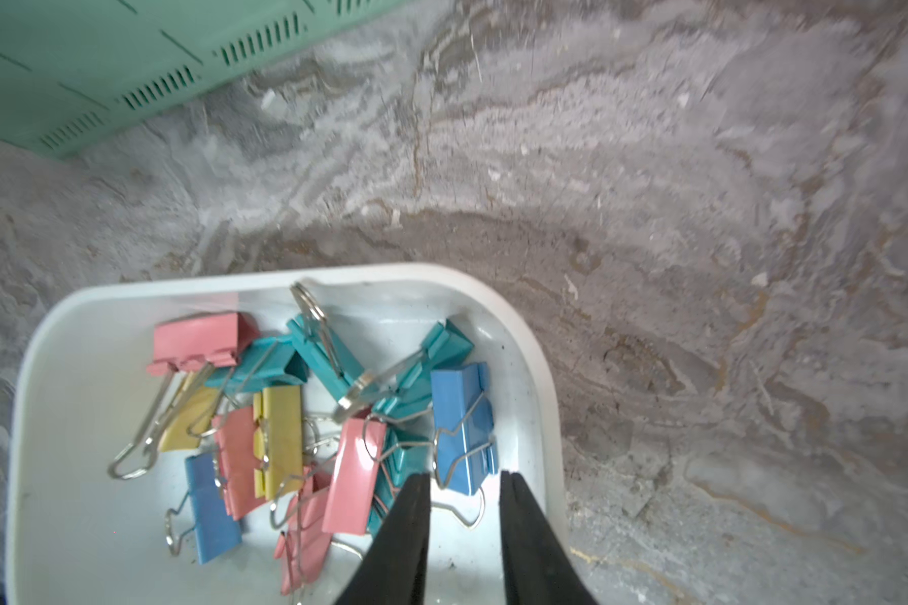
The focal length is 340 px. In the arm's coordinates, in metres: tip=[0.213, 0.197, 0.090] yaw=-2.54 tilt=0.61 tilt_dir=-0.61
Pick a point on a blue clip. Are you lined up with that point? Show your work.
Blue clip: at (464, 454)
Spot straight below the gripper: (505, 423)
Gap right in the picture ≈ -0.015 m
Gap up in the picture ≈ -0.008 m
Picture right, in the arm's axes = (cos(yaw), sin(yaw)) = (cos(-2.54), sin(-2.54)) = (-0.824, -0.566)
Picture up, in the arm's axes = (-sin(yaw), cos(yaw)) = (0.566, -0.824)
Move = gap right × picture right + gap up × picture up = -0.015 × (-0.824, -0.566) + (-0.008) × (0.566, -0.824) = (0.008, 0.015) m
Target = tip + move = (0.213, 0.197) + (0.008, 0.015) = (0.221, 0.212) m
Distance to move = √(0.008² + 0.015²) = 0.017 m
Lined up (within 0.02 m)? 0.017 < 0.02, so yes
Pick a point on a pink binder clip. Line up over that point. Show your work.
Pink binder clip: at (194, 342)
Spot straight below the gripper: (505, 423)
Gap right in the picture ≈ -0.168 m
Gap up in the picture ≈ 0.035 m
Picture right, in the arm's axes = (cos(yaw), sin(yaw)) = (cos(-2.54), sin(-2.54)) = (-0.824, -0.566)
Picture up, in the arm's axes = (-sin(yaw), cos(yaw)) = (0.566, -0.824)
Move = gap right × picture right + gap up × picture up = -0.168 × (-0.824, -0.566) + 0.035 × (0.566, -0.824) = (0.158, 0.066) m
Target = tip + move = (0.213, 0.197) + (0.158, 0.066) = (0.371, 0.263) m
Distance to move = √(0.158² + 0.066²) = 0.171 m
Lined up already (within 0.02 m)? 0.171 ≥ 0.02, so no
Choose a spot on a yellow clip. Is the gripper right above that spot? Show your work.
Yellow clip: at (279, 436)
Spot straight below the gripper: (505, 423)
Gap right in the picture ≈ -0.117 m
Gap up in the picture ≈ -0.010 m
Picture right, in the arm's axes = (cos(yaw), sin(yaw)) = (cos(-2.54), sin(-2.54)) = (-0.824, -0.566)
Picture up, in the arm's axes = (-sin(yaw), cos(yaw)) = (0.566, -0.824)
Move = gap right × picture right + gap up × picture up = -0.117 × (-0.824, -0.566) + (-0.010) × (0.566, -0.824) = (0.091, 0.074) m
Target = tip + move = (0.213, 0.197) + (0.091, 0.074) = (0.304, 0.271) m
Distance to move = √(0.091² + 0.074²) = 0.117 m
Lined up (within 0.02 m)? 0.117 ≥ 0.02, so no
